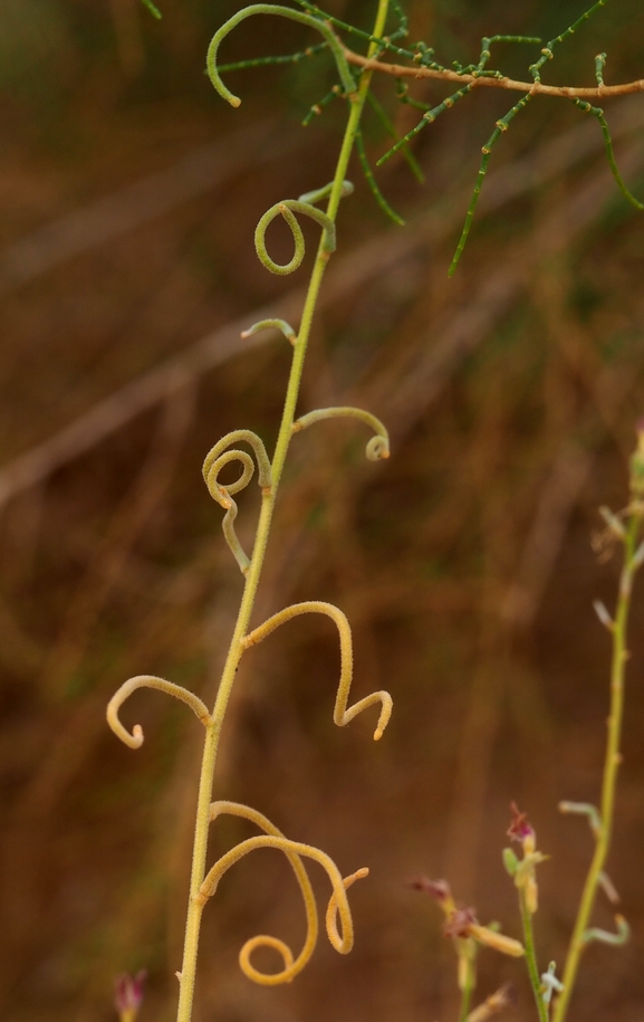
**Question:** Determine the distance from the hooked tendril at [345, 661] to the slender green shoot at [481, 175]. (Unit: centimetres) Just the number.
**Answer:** 7.1

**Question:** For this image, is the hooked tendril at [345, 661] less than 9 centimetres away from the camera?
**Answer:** nope

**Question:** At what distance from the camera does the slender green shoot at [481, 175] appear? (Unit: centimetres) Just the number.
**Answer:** 22.5

